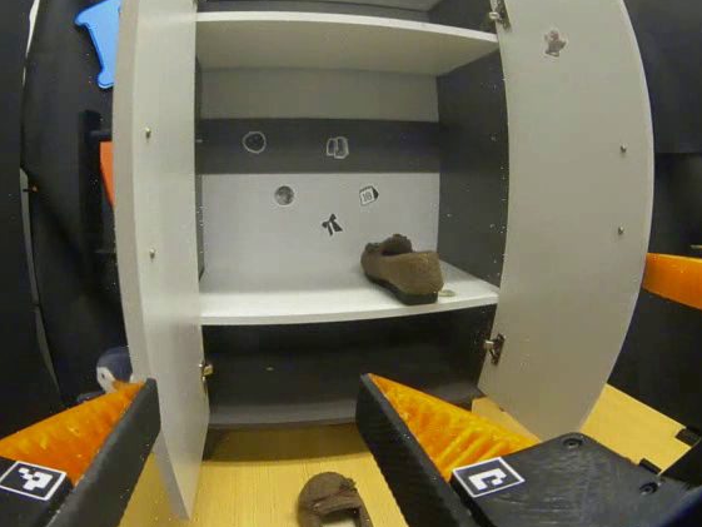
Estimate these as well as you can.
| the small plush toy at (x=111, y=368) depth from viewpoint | 22 inches |
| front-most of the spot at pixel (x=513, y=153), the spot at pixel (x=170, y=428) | the spot at pixel (x=170, y=428) |
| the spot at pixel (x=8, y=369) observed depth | 28 inches |
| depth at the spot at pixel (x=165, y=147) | 11 inches |
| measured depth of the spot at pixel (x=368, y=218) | 32 inches |
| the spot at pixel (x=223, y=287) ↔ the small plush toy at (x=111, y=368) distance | 10 inches |
